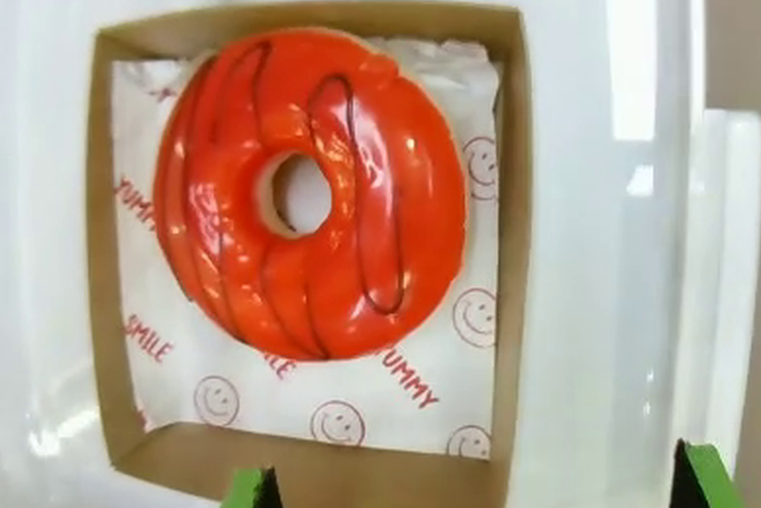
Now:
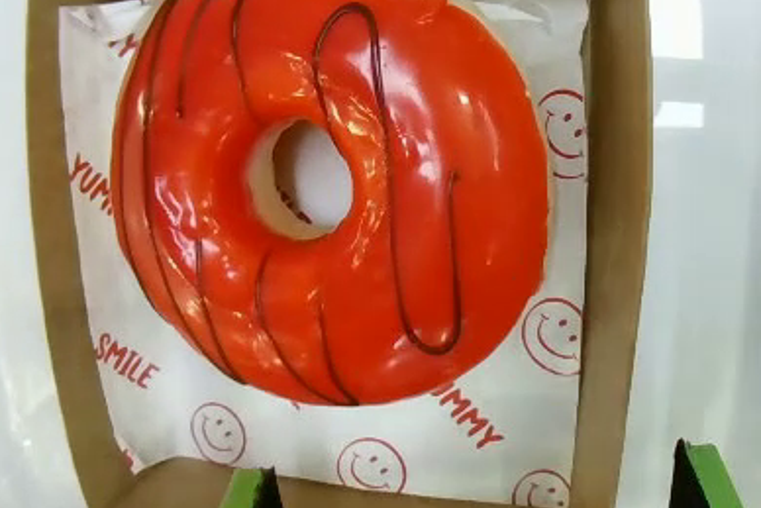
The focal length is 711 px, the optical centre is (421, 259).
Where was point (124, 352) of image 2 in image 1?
[147, 331]
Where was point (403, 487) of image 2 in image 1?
[362, 440]
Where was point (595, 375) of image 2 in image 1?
[504, 347]
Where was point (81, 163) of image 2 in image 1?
[124, 181]
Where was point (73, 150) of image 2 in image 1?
[119, 170]
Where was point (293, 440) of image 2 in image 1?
[276, 404]
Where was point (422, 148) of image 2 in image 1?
[379, 172]
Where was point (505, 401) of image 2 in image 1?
[440, 370]
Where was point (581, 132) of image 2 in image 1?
[493, 166]
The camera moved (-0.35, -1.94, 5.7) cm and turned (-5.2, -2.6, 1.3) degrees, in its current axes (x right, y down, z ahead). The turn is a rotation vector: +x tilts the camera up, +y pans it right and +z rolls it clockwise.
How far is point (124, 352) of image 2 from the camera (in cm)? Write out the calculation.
Match in image 1: (147, 331)
Lens distortion: too large to triangulate
Estimated depth ≈ 18.0 cm
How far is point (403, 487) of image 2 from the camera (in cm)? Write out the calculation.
Match in image 1: (362, 440)
Lens distortion: too large to triangulate
Estimated depth ≈ 17.7 cm
